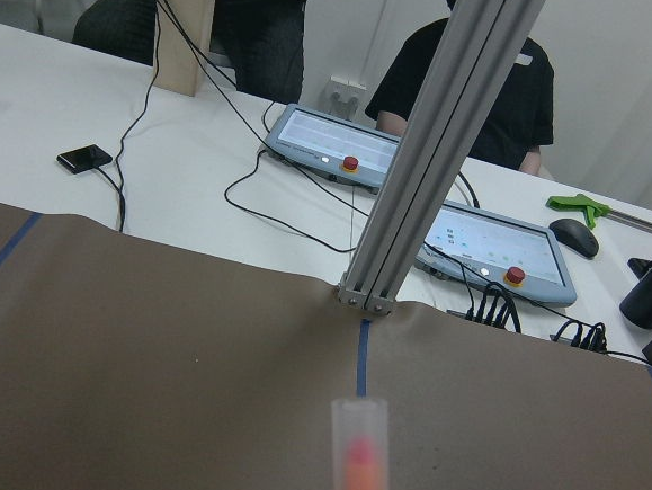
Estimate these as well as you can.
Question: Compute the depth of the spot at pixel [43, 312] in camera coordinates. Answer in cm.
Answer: 50.9 cm.

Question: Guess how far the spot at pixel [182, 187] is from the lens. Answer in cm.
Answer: 89.8 cm.

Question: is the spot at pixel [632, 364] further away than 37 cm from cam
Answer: Yes.

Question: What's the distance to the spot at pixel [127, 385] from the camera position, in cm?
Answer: 47.4 cm.

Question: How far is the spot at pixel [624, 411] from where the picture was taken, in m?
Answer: 0.617 m.

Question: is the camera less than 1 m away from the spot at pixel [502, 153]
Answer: No.

